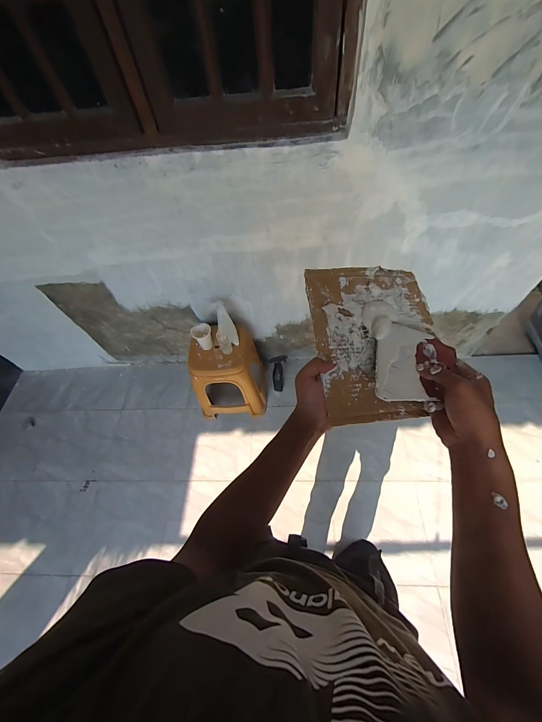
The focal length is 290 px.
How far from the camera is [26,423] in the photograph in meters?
1.621

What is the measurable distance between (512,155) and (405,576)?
1.478 metres

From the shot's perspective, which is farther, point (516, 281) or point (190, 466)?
point (190, 466)

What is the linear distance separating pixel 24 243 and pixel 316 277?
1.262 meters

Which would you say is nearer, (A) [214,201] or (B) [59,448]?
(A) [214,201]

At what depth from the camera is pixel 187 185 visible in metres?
0.908

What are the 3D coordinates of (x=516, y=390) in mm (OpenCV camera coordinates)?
(1293, 152, 1508)

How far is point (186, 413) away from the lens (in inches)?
65.68

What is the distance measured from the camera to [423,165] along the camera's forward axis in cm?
83.6

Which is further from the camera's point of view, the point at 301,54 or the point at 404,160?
the point at 404,160

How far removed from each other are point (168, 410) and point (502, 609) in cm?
164.0

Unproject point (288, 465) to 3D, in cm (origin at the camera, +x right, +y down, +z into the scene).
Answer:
(2.5, 14.6, 40.4)

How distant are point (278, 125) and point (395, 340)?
752 mm

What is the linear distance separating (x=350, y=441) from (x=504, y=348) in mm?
1222

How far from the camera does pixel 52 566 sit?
1270 millimetres

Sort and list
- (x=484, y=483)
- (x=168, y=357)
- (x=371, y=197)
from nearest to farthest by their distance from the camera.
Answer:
1. (x=484, y=483)
2. (x=371, y=197)
3. (x=168, y=357)

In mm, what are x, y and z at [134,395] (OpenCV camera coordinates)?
(-862, 217, 1821)

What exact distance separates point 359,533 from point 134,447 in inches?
48.34

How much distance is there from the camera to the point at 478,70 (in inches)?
25.94

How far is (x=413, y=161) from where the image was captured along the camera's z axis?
827 millimetres

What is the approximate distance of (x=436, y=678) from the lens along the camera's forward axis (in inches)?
10.89

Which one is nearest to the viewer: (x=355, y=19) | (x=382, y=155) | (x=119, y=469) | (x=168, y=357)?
(x=355, y=19)

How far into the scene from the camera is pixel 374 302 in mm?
435
